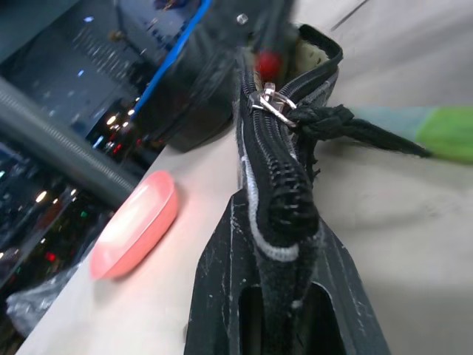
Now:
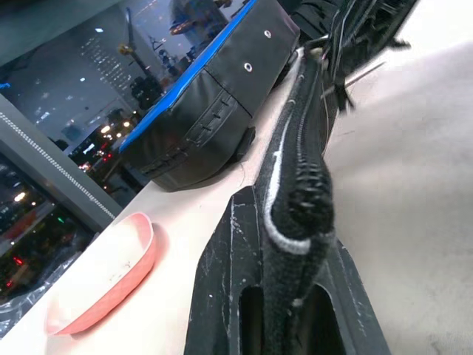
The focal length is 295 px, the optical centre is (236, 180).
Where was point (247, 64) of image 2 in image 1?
[239, 17]
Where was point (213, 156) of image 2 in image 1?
[219, 109]
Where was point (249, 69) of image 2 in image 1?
[242, 21]
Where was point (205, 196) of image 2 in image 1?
[215, 150]
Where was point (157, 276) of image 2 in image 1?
[183, 221]
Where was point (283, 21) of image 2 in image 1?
out of view
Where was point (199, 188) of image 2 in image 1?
[209, 144]
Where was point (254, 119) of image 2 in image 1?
hidden
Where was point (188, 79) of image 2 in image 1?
[186, 36]
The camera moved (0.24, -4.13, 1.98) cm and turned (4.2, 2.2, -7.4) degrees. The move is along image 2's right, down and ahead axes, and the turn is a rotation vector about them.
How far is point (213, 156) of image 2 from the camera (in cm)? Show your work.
Match in image 1: (219, 109)
Lens distortion: small
With the camera's turn undone = (219, 109) rotated by (-4.2, -2.2, 7.4) degrees = (216, 129)
Shift in y = 129 − 156 = -27 px
Pixels from centre = 129 − 180 = -51 px
Depth = (focal length × move down − pixels from centre × move ahead) ÷ shift = (295 × (-4.13) − (-51) × 1.98) ÷ (-27) = (-1218.35 − (-100.98)) ÷ (-27) = -1117.37 ÷ (-27) = 41.4 cm
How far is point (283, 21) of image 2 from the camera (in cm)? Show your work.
Match in image 1: out of view, so can't triangulate
Depth by eye ≈ 56.5 cm
